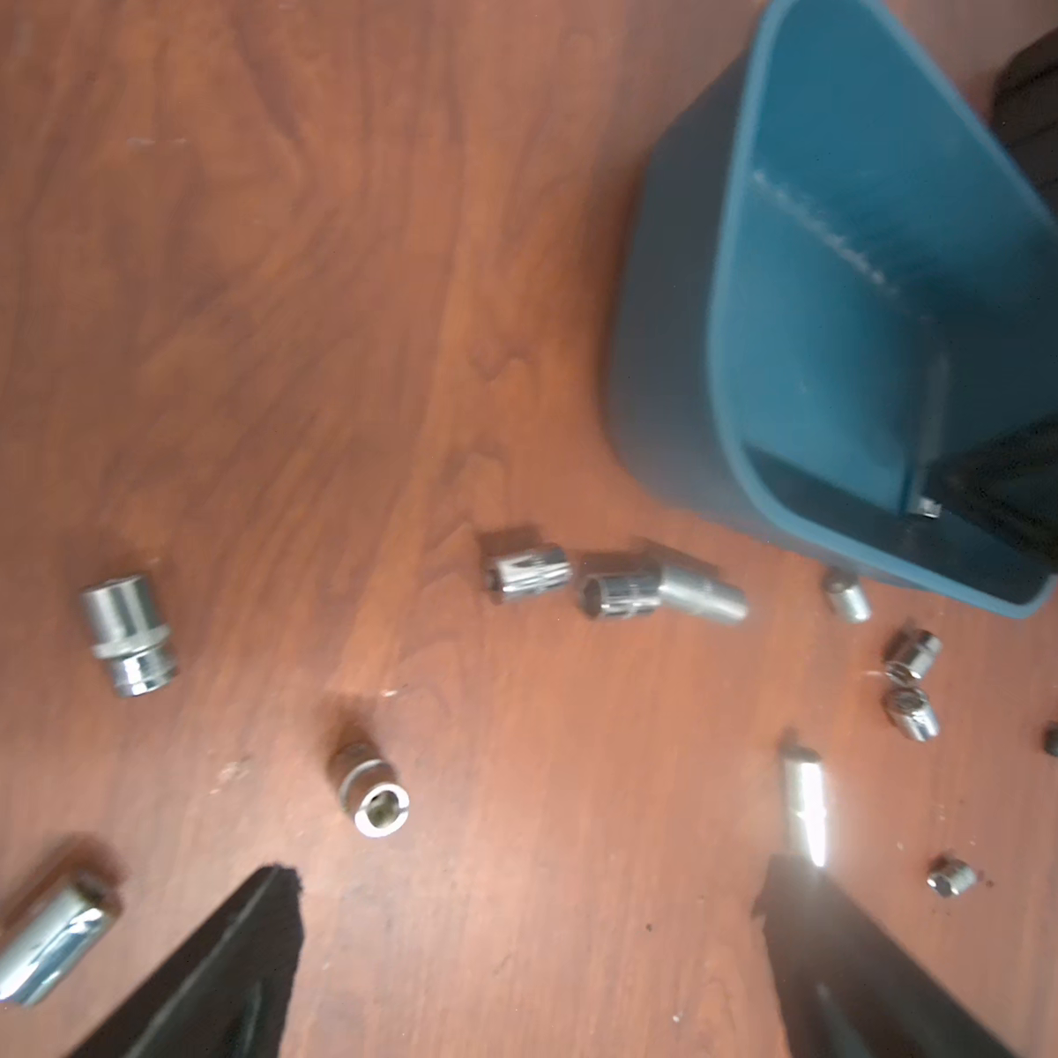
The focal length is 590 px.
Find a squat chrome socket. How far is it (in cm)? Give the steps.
Position in the image: (130, 633)
Opposite edges: (108, 581), (150, 691)
Size in the image = sqrt((150 - 108)^2 + (691 - 581)^2) = 118 px
True size ≈ 2.6 cm
Depth = focal length * true size / size in the image = 590 * 2.6 / 118 = 13.0 cm
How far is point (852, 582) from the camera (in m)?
0.285
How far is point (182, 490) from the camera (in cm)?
15.5
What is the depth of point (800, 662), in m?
0.286
